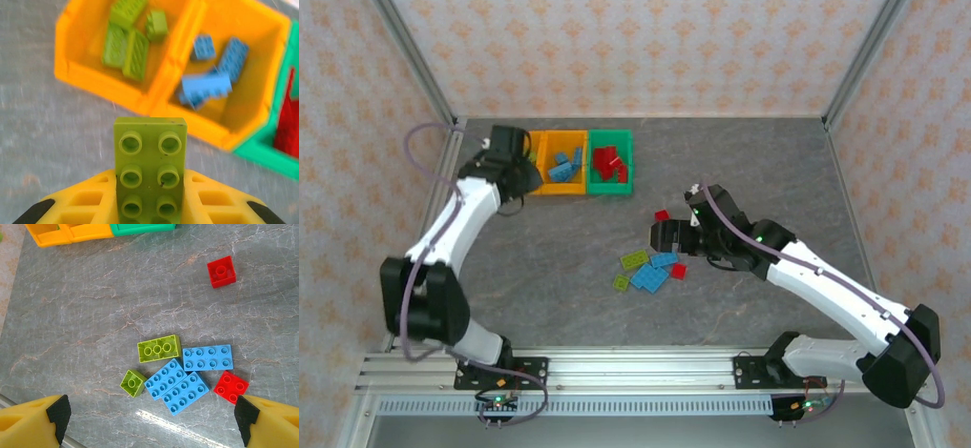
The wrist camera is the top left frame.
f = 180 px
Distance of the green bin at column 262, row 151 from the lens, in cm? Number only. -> 23.6
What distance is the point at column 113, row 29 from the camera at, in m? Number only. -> 0.249
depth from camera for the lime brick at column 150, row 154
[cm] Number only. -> 7.8
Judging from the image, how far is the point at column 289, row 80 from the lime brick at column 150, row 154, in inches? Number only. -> 12.0
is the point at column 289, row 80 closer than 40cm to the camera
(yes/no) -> Yes
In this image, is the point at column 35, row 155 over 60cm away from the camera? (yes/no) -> No
